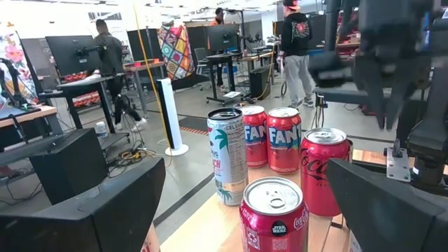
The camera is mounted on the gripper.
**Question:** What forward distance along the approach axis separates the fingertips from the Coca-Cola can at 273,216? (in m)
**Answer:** Approximately 0.058 metres

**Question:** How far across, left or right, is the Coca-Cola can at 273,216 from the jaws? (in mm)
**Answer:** 30 millimetres to the right

